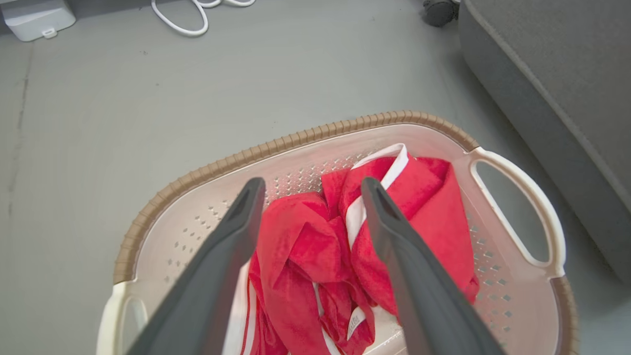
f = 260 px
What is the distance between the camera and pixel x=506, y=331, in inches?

7.7

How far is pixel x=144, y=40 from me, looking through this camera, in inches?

16.4

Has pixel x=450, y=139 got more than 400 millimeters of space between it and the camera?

No.

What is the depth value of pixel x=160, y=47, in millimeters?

416

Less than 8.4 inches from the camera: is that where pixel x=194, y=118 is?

No.

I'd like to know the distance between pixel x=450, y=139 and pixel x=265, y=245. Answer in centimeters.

18.6

